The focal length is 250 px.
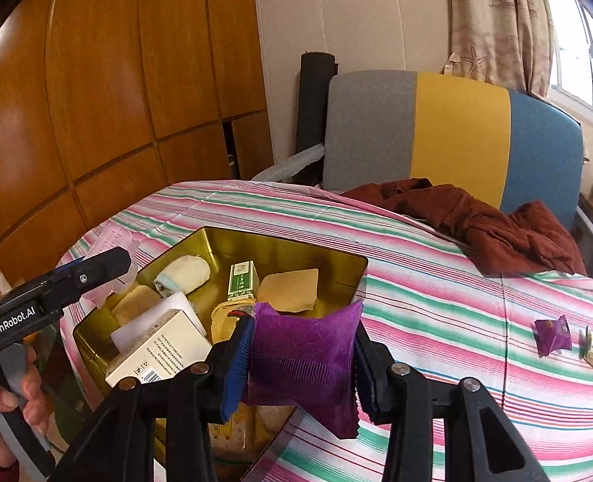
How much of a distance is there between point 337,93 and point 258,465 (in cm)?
114.1

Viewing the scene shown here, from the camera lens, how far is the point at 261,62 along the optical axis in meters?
1.20

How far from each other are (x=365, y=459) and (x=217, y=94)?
133.5 cm

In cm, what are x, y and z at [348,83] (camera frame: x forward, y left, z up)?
(88.3, -21.7, 66.6)

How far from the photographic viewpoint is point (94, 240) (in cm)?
53.7

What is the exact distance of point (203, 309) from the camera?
305mm

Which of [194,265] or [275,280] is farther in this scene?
[194,265]

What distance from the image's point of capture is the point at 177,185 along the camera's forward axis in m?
0.79

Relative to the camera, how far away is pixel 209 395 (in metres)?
0.07

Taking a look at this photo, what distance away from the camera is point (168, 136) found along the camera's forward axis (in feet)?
2.88

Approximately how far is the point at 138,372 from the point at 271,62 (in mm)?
1546

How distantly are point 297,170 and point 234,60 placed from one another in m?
0.78

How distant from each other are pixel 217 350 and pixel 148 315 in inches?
7.10

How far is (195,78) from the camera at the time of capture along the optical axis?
0.89 m

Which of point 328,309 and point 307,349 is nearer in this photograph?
point 307,349

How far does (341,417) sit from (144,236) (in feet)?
1.88

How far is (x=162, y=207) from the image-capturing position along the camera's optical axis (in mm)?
638

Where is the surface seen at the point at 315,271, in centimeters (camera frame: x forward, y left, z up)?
(28.5, -2.1, -3.5)

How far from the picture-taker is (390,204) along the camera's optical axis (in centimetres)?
51.6

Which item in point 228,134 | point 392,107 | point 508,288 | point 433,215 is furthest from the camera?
point 228,134

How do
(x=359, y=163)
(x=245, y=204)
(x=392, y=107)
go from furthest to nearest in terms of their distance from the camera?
(x=359, y=163)
(x=392, y=107)
(x=245, y=204)

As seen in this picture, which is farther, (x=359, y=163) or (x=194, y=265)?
(x=359, y=163)

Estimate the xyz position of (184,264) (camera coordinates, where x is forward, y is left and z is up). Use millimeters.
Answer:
(325, 157, -31)
